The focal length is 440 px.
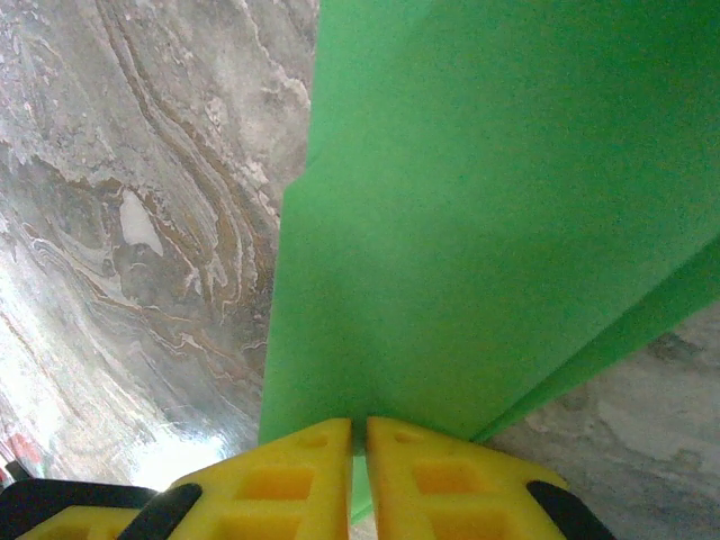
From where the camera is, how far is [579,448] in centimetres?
6.6

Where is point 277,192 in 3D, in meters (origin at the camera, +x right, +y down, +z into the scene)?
(-0.017, -0.015, 0.088)

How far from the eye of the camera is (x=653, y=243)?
0.05 meters

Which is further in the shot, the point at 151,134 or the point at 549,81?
the point at 151,134

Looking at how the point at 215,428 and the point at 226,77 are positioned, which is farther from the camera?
the point at 215,428

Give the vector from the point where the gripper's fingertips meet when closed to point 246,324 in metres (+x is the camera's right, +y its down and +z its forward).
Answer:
(-0.030, -0.022, 0.016)

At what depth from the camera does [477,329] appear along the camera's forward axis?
67mm

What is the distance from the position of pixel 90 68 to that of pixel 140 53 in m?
0.03

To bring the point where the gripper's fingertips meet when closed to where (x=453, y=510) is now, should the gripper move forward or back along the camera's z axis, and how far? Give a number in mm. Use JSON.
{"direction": "back", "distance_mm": 36}

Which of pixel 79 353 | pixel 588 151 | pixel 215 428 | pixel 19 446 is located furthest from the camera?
pixel 19 446

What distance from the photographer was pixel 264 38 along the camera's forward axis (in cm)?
7.7

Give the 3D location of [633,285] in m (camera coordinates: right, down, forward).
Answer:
(0.033, 0.002, 0.053)

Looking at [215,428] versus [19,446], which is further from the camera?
[19,446]

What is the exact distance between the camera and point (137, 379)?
0.17 meters

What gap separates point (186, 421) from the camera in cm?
15.1

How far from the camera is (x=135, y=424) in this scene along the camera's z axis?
184 mm

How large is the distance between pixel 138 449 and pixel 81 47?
0.16 m

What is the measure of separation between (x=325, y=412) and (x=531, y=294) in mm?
53

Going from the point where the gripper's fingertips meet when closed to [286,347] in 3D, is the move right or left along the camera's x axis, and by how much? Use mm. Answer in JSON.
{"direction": "left", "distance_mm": 17}

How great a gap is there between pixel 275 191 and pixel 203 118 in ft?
0.08

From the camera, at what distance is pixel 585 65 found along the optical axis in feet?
0.16

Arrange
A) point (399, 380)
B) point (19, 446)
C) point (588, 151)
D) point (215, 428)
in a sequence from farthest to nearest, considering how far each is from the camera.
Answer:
point (19, 446) → point (215, 428) → point (399, 380) → point (588, 151)

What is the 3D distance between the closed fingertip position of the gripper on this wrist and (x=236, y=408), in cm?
5.0

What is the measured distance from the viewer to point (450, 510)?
0.06 meters

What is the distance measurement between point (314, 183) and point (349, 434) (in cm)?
4.6

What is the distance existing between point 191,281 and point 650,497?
0.11 metres

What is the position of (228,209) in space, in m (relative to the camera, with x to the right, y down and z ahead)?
(-0.030, -0.014, 0.099)
